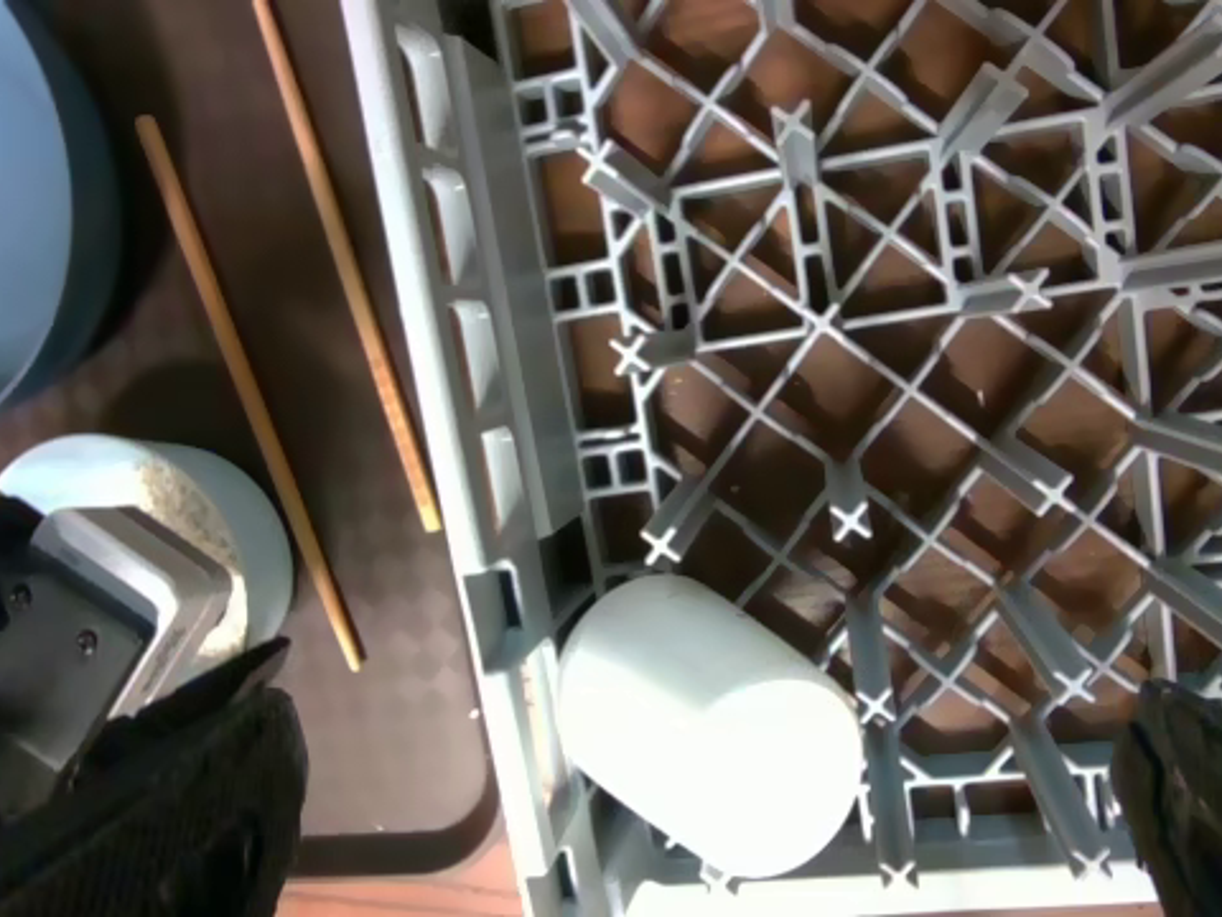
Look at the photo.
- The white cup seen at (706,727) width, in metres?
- 0.067 m
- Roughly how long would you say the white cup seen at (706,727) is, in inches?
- 4.1 in
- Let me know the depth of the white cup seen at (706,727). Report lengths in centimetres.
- 21.4 cm
